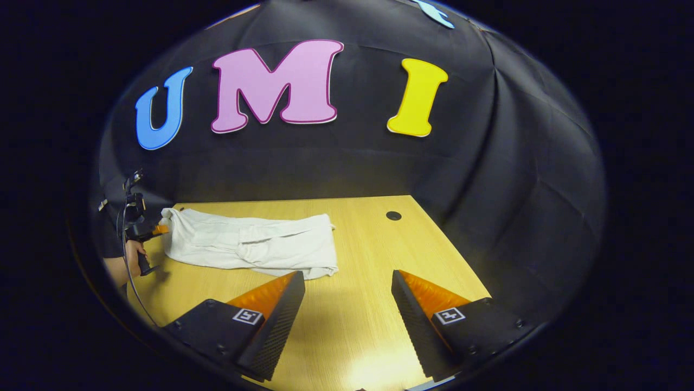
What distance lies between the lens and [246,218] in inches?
21.00

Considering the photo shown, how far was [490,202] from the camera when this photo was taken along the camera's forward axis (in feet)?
1.796

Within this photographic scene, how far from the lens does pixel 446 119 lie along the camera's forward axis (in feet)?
1.567

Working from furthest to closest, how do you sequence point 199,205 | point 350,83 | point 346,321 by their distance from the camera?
point 199,205 > point 350,83 > point 346,321

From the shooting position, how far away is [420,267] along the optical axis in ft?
1.322

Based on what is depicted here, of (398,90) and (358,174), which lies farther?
(358,174)

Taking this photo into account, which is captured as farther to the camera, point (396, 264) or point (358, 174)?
point (358, 174)

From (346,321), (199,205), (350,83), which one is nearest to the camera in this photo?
(346,321)

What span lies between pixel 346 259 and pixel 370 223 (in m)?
0.177

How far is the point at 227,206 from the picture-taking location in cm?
58.7

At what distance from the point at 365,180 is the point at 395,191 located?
151mm

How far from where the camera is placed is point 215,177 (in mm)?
485

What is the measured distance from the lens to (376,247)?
469mm

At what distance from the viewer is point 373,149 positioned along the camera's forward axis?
0.526 metres

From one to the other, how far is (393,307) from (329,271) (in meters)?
0.180

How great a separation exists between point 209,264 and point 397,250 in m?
0.542

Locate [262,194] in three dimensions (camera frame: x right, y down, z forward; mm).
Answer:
(-314, -24, 588)

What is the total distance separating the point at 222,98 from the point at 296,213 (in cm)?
49.6

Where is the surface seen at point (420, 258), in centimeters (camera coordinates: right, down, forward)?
(20.3, 18.5, 43.1)

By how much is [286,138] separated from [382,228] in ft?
1.399

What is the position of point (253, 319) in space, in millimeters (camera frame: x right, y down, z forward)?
(-51, 72, 61)

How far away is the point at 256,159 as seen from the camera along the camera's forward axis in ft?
1.558
